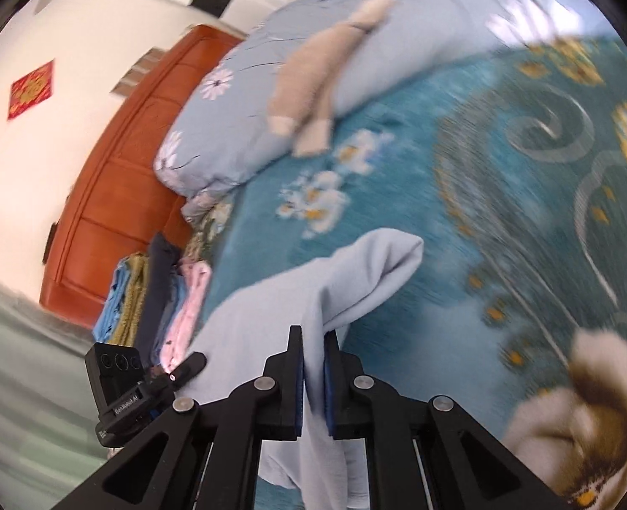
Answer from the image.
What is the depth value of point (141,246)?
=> The distance from the camera to point (141,246) is 86.7 cm.
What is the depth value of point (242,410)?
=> The distance from the camera to point (242,410) is 6.2 cm.
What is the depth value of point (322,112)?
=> The distance from the camera to point (322,112) is 33.3 cm.
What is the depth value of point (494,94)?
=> The distance from the camera to point (494,94) is 15.0 cm.
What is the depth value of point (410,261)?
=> The distance from the camera to point (410,261) is 12.3 cm.
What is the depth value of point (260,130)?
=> The distance from the camera to point (260,130) is 49.3 cm.
